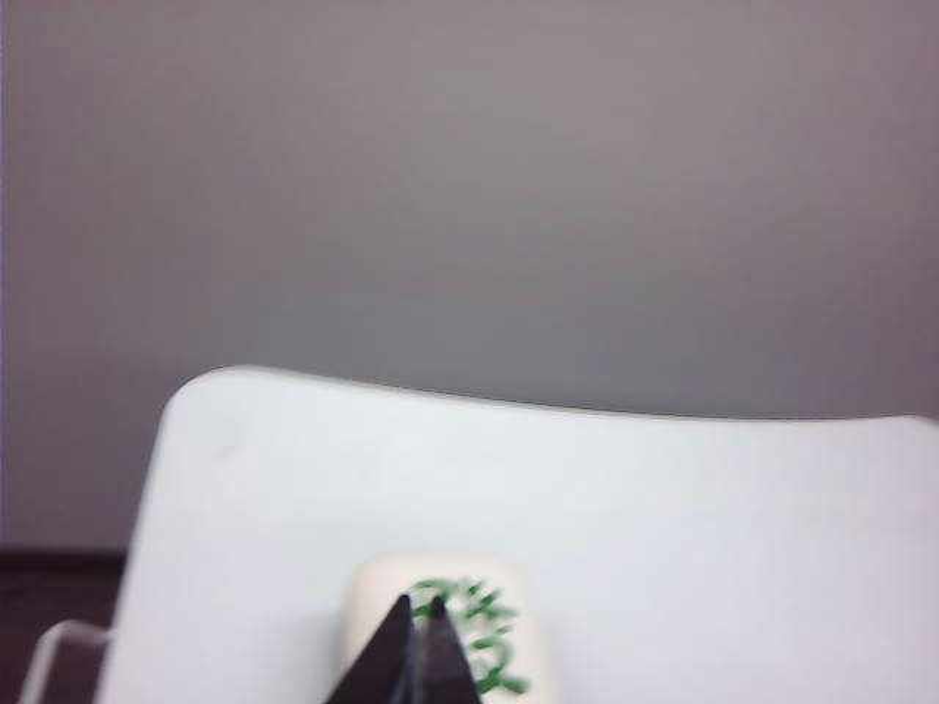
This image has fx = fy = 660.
**how much further does the gripper need to advance to be level with the foam mahjong located at x=499, y=624
1: 0.09 meters
2: 0.13 meters**
2

**In which lateral direction, left or right, does the foam mahjong located at x=499, y=624 sit relative to the gripper?
1: right
2: left**
1

**Does the hand have to go higher or lower in its camera image to point at the foam mahjong located at x=499, y=624?
1: down
2: up**
1

